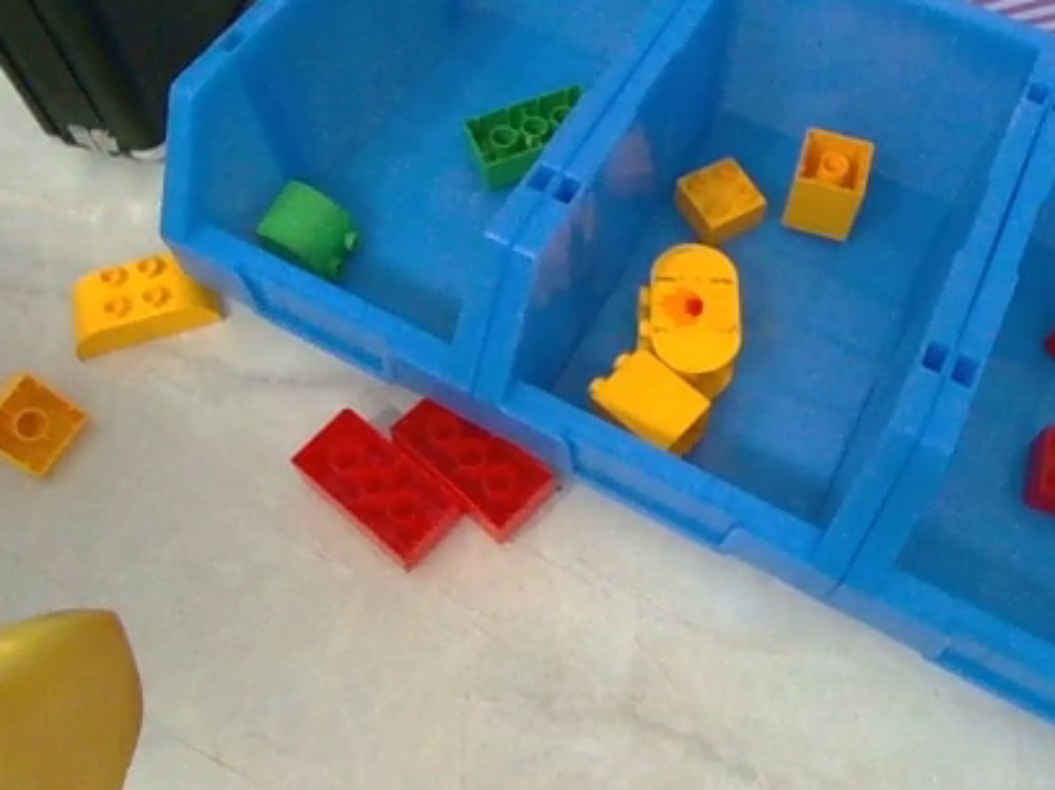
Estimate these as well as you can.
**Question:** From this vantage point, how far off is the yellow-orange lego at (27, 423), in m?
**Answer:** 0.419

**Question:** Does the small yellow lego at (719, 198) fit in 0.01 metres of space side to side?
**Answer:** no

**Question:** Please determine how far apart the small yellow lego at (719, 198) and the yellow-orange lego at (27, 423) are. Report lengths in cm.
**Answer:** 31.6

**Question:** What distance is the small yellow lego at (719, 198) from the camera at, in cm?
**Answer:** 48.4

